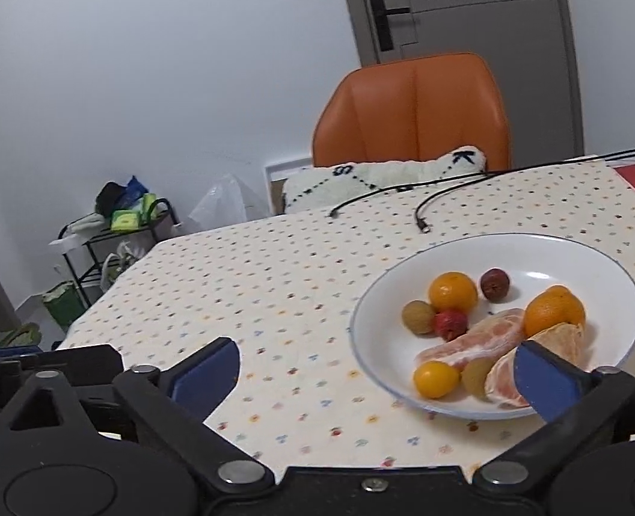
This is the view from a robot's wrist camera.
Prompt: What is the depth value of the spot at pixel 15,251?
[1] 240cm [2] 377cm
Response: [1]

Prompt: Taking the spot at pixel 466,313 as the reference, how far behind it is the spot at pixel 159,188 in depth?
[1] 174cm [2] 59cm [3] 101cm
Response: [1]

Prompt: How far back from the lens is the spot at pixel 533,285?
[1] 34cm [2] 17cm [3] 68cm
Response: [1]

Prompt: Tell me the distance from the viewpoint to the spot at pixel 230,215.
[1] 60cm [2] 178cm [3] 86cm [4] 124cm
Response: [2]

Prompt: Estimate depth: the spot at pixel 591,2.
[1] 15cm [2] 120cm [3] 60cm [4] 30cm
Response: [2]

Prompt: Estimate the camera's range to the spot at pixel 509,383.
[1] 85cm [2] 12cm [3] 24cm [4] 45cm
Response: [3]

